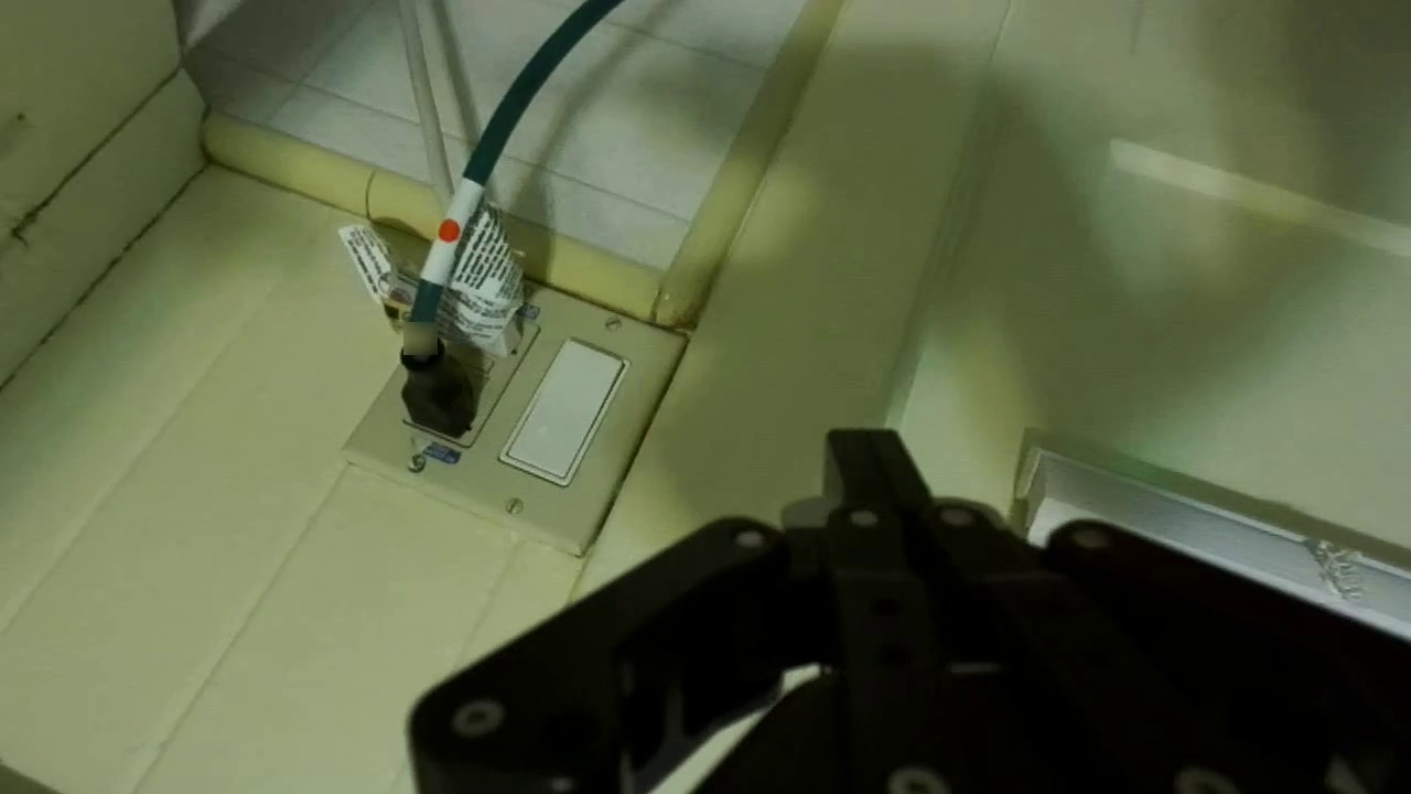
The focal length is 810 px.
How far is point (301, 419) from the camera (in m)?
0.35
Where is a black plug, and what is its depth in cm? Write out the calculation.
Pixel: (438, 395)
Edge pixels: (404, 405), (469, 380)
Span in the image = √((469 - 404)² + (405 - 380)²) = 70 px
Actual span ≈ 2.7 cm
Distance = focal length × actual span / span in the image = 810 × 2.7 / 70 = 31.2 cm
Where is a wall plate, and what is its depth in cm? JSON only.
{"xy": [556, 511], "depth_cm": 33.3}
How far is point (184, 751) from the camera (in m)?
0.29
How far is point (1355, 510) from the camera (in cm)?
46.8
